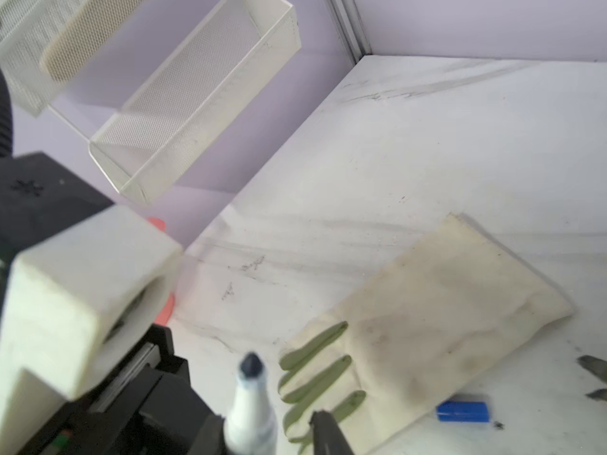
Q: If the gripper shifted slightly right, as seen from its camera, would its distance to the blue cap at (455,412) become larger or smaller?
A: smaller
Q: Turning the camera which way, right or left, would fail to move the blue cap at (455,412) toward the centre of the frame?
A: left
